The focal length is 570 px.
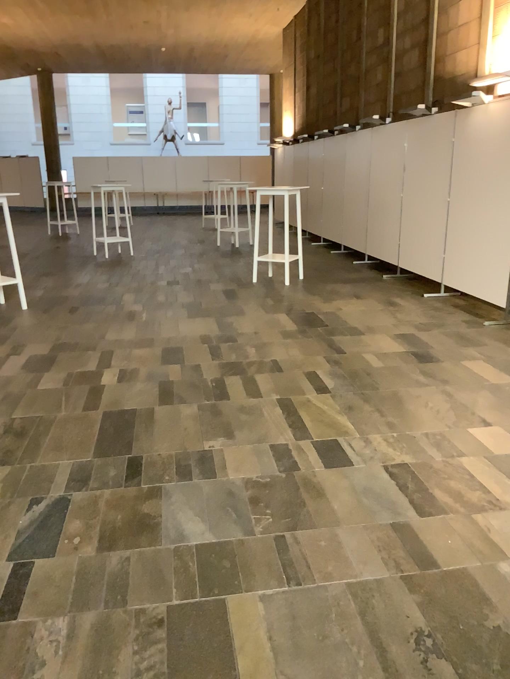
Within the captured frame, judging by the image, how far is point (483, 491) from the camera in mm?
2484

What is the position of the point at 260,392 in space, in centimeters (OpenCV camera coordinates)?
(4, 39, 363)

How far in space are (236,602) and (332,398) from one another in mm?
1830

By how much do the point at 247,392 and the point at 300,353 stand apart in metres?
0.89

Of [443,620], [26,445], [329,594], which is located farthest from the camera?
[26,445]

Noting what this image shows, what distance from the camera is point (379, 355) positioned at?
4309 mm

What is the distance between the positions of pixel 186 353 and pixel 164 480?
1860 mm

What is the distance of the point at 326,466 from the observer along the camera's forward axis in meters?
2.72

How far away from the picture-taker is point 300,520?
2320 millimetres

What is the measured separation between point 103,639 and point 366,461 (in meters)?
1.48

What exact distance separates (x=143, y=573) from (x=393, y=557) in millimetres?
910

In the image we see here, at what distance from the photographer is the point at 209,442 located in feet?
9.80

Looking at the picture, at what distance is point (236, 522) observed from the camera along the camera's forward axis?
2.32 m

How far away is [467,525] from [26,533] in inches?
69.1

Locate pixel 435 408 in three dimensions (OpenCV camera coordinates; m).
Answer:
(1.09, 0.46, 3.38)

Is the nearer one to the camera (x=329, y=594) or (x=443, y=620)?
(x=443, y=620)

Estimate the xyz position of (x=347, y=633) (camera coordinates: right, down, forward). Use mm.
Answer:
(290, 931, 1741)

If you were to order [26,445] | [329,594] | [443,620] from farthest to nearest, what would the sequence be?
[26,445] → [329,594] → [443,620]

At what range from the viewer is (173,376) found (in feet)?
12.9

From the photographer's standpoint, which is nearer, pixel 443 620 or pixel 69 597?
pixel 443 620

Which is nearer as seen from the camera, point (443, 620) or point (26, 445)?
point (443, 620)

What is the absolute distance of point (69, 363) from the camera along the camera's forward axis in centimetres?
423

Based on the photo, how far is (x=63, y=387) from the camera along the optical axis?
3.77m
